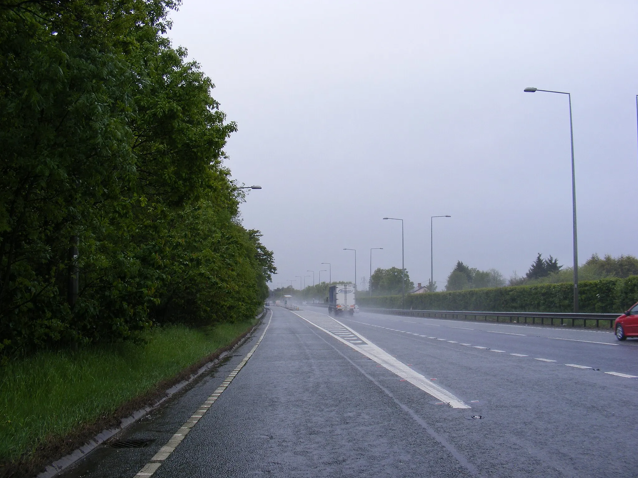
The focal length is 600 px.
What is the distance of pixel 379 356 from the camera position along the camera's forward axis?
17.2 m

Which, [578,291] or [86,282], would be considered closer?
[86,282]

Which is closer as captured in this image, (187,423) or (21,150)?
(21,150)

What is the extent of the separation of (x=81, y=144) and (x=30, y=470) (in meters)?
3.31

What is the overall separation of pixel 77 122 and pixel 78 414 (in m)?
3.54

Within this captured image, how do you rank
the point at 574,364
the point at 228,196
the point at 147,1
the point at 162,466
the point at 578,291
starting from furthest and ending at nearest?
the point at 578,291
the point at 228,196
the point at 574,364
the point at 147,1
the point at 162,466

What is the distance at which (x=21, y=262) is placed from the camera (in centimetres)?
958

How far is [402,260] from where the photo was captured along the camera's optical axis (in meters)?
71.3

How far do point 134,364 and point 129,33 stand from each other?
20.7 ft

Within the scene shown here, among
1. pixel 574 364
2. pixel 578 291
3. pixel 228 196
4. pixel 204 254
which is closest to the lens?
pixel 574 364

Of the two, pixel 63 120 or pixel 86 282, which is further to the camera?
pixel 86 282

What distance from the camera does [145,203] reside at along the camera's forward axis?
1033 cm

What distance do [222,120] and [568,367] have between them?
9.19 metres

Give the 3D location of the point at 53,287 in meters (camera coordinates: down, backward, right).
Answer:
(0.84, -10.25, -4.55)

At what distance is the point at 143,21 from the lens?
36.5ft

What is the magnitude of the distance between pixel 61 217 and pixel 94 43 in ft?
7.34

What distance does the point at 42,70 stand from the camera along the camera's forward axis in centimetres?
598

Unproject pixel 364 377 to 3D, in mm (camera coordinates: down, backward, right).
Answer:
(2884, -12422, 950)

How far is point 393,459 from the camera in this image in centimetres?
605

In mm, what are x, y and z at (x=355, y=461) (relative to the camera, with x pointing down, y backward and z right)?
(2243, -6035, 370)

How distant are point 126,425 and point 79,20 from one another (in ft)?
17.0

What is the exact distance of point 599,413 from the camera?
26.7 feet

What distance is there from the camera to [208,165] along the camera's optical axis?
12530 mm
